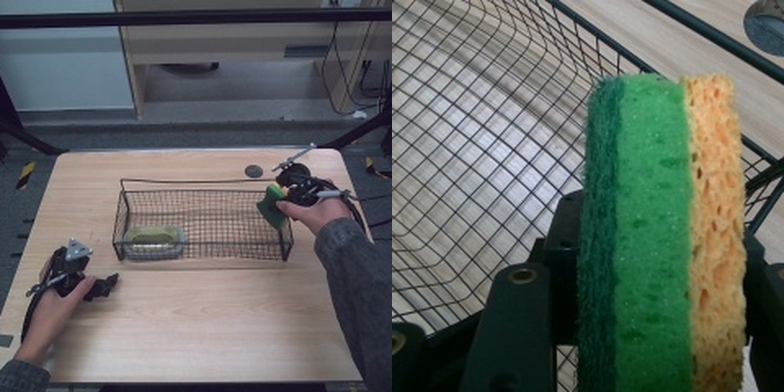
Q1. How long would a straight line from the point at (461, 271) to the green-and-yellow sponge at (663, 237) be?
A1. 17.2 centimetres

Q2. The point at (467, 229) nearer to the lens than the green-and-yellow sponge at (663, 237)?
A2. no

Q3. camera distance: the point at (413, 35) less than the point at (551, 291)?
A3. no

Q4. Please estimate how far the point at (458, 178) lies from the point at (413, 35).
A4. 11.0 centimetres

